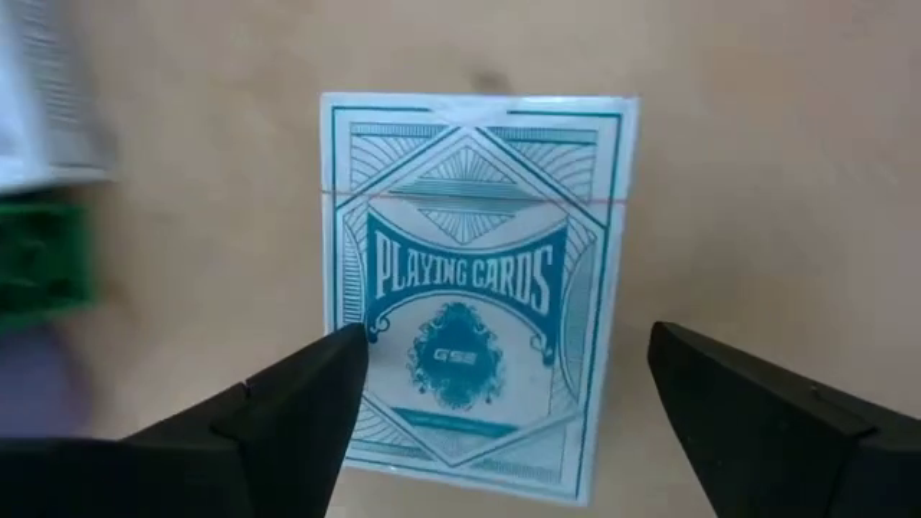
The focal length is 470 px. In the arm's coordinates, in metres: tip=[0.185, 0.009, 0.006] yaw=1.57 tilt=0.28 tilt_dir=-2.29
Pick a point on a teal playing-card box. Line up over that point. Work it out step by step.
Teal playing-card box: at (475, 274)
Spot straight below the gripper: (507, 339)
Offset right in the image ~ -0.007 m
Offset up in the image ~ 0.017 m
Image right, in the arm's axes = (cos(yaw), sin(yaw)) = (cos(1.57), sin(1.57)) = (0.001, 1.000)
Image up, in the arm's axes = (-sin(yaw), cos(yaw)) = (-1.000, 0.001)
Move = offset right * image right + offset up * image up = -0.007 * (0.001, 1.000) + 0.017 * (-1.000, 0.001) = (-0.017, -0.007) m
Goal = tip + move = (0.185, 0.009) + (-0.017, -0.007) = (0.168, 0.002) m
Distance to move = sqrt((-0.017)**2 + (-0.007)**2) = 0.018 m
Lined up to begin with (within 0.02 m)? 0.018 < 0.02, so yes
